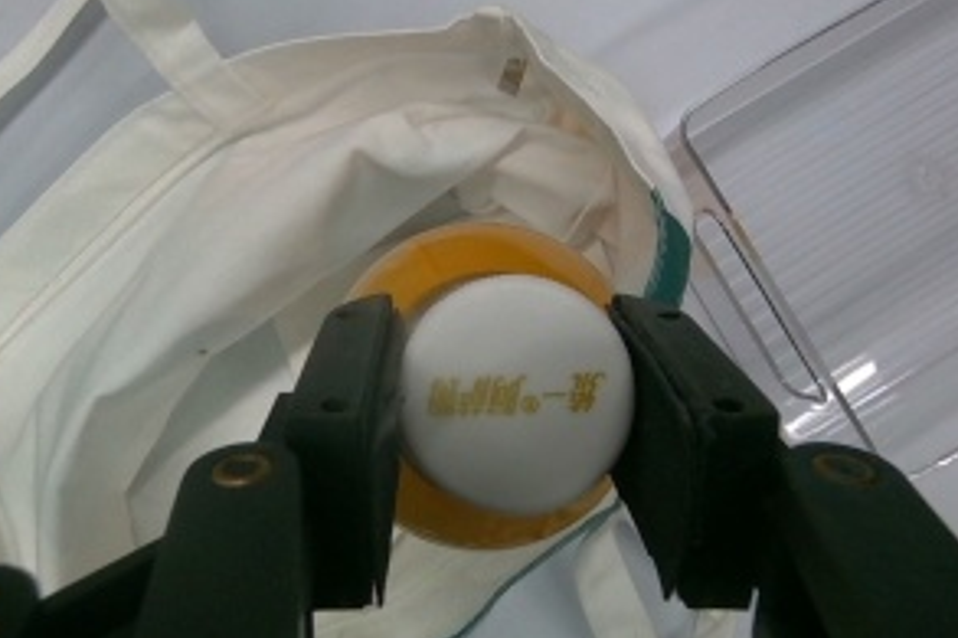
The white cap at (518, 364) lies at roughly 9cm from the camera.
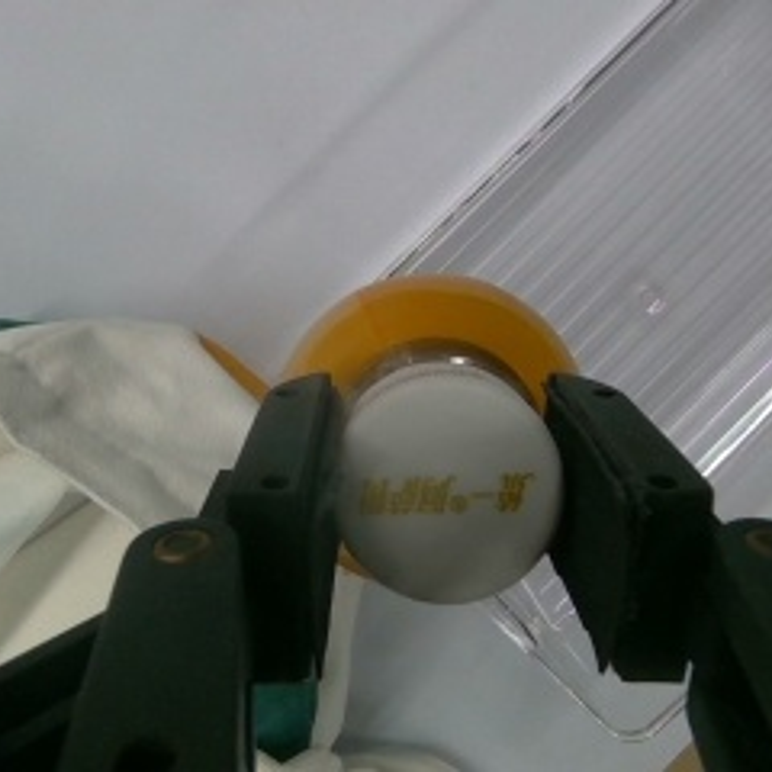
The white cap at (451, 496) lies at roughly 9cm from the camera.
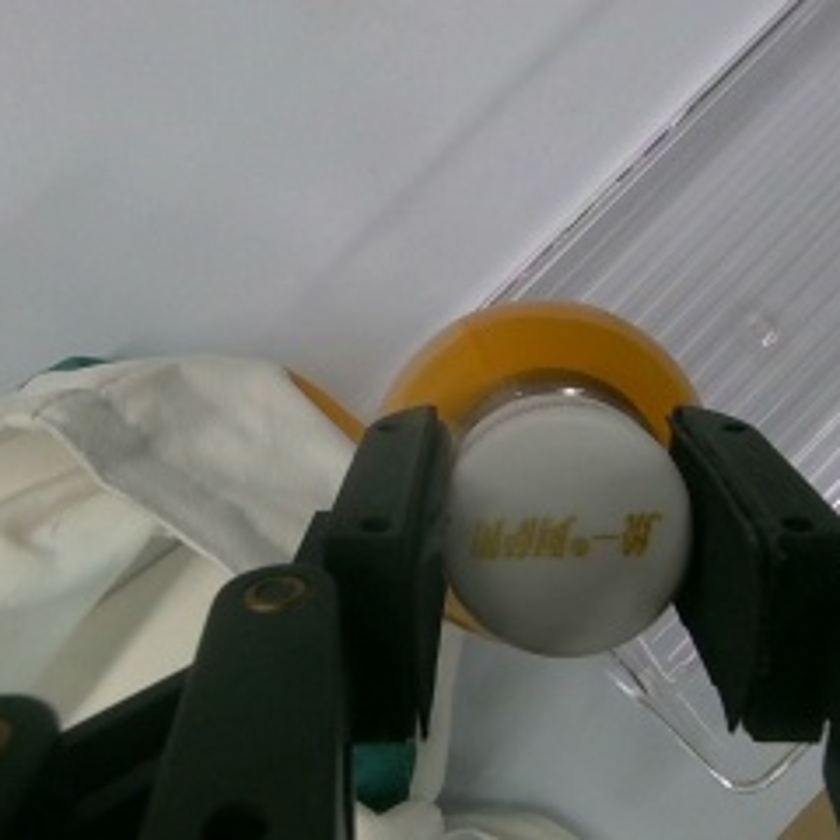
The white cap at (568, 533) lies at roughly 9cm from the camera.
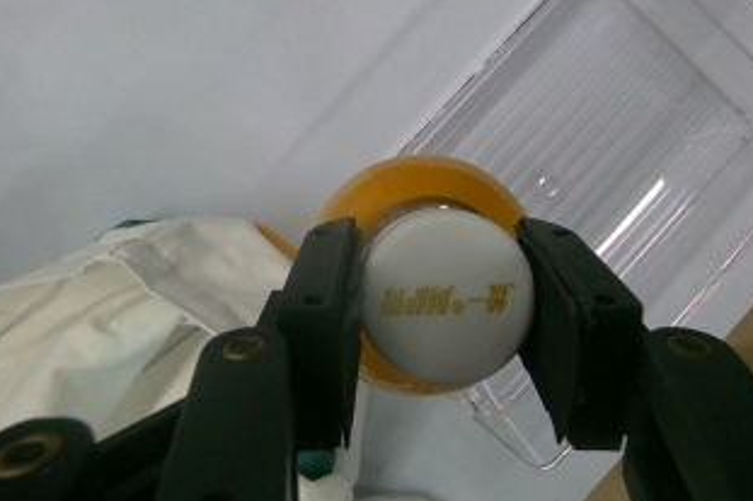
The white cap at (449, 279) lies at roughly 9cm from the camera.
